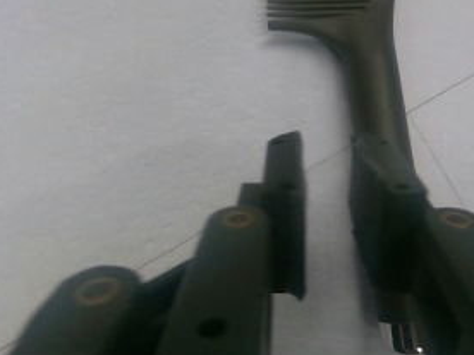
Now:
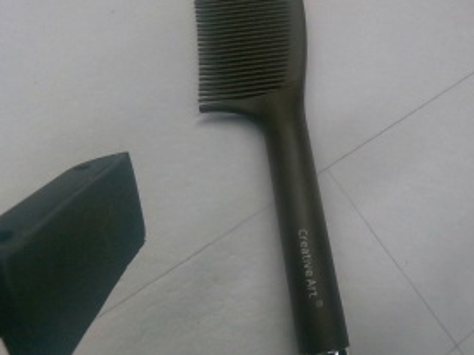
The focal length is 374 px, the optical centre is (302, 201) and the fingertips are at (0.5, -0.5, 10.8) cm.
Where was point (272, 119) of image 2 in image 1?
[356, 46]
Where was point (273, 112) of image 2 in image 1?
[358, 38]
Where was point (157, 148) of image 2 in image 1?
[213, 69]
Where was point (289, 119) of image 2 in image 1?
[377, 48]
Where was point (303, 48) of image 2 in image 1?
out of view
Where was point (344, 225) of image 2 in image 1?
[424, 180]
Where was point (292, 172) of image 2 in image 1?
[380, 112]
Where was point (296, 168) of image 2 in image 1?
[384, 108]
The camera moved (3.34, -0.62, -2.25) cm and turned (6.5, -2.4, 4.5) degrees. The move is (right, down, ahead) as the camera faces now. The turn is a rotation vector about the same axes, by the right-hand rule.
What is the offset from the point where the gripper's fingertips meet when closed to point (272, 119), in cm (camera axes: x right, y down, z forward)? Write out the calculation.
In image 1: (356, 46)
Lens distortion: small
With the camera's turn undone = (356, 46) rotated by (-6.5, 2.4, -4.5) degrees = (359, 89)
Parallax in x = 359 - 272 = 87 px
Pixels from centre = 359 - 302 = 57 px
Depth = (focal length * move right - pixels from centre * move ahead) / parallax = (374 * 3.34 - 57 * (-2.25)) / 87 = (1249.16 - (-128.25)) / 87 = 1377.41 / 87 = 15.8 cm
Right of the camera = (x - centre x) * depth / focal length = (272 - 302) * 15.8 / 374 = -1.3 cm
Down from the camera = (y - centre y) * depth / focal length = (119 - 201) * 15.8 / 374 = -3.5 cm
Offset = (right, down, depth) - fingertips = (-1.3, -3.5, 15.8) - (0.5, -0.5, 10.8) = (-1.8, -3.0, 5.0) cm
Between the fingers? no
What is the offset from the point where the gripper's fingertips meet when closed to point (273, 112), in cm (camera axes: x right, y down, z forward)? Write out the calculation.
In image 1: (358, 38)
Lens distortion: small
With the camera's turn undone = (358, 38) rotated by (-6.5, 2.4, -4.5) degrees = (361, 81)
Parallax in x = 361 - 273 = 88 px
Pixels from centre = 361 - 302 = 59 px
Depth = (focal length * move right - pixels from centre * move ahead) / parallax = (374 * 3.34 - 59 * (-2.25)) / 88 = (1249.16 - (-132.75)) / 88 = 1381.91 / 88 = 15.7 cm
Right of the camera = (x - centre x) * depth / focal length = (273 - 302) * 15.7 / 374 = -1.2 cm
Down from the camera = (y - centre y) * depth / focal length = (112 - 201) * 15.7 / 374 = -3.7 cm
Offset = (right, down, depth) - fingertips = (-1.2, -3.7, 15.7) - (0.5, -0.5, 10.8) = (-1.7, -3.2, 4.9) cm
Between the fingers? no
